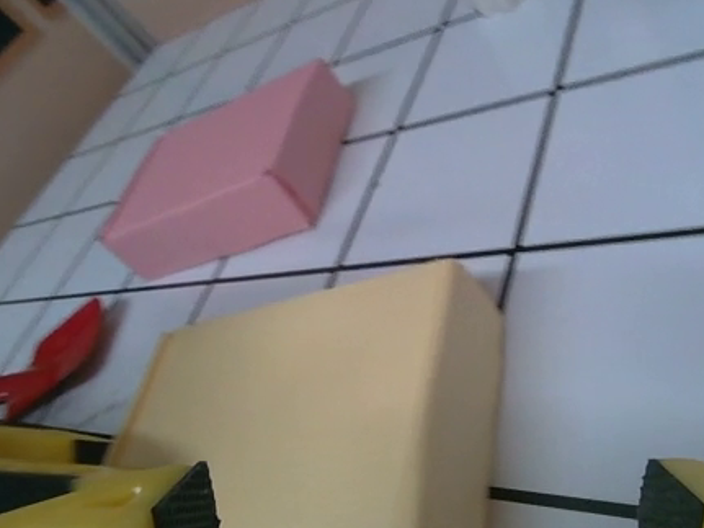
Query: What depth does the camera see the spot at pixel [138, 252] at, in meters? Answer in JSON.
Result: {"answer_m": 0.418}
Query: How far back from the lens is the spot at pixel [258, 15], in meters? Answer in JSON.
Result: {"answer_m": 0.684}
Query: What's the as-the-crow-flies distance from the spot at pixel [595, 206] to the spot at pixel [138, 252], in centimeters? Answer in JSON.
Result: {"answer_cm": 28.5}
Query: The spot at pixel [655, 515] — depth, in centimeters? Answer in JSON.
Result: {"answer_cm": 8.4}
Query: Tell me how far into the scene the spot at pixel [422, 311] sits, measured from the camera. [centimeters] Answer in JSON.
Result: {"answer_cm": 21.3}
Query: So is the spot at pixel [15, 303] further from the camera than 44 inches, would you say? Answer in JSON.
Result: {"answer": false}
